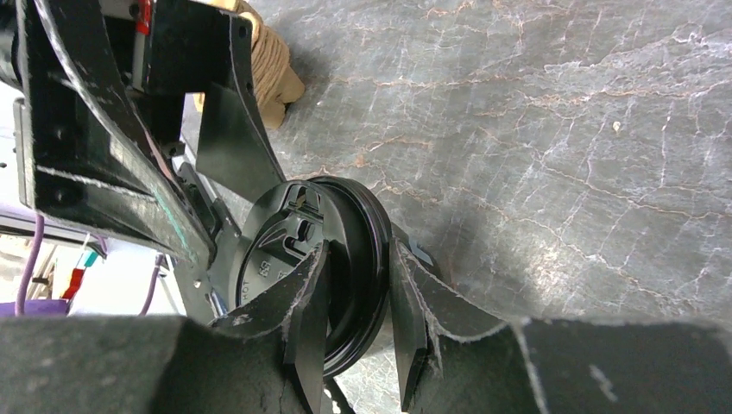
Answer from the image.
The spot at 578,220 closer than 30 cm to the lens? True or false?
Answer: True
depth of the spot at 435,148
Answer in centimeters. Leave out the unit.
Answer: 26.3
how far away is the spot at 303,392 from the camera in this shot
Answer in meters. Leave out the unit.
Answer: 0.077
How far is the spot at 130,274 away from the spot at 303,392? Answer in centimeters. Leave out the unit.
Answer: 64.5
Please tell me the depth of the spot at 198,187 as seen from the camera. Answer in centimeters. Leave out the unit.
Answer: 50.0
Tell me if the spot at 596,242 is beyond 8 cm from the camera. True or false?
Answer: True
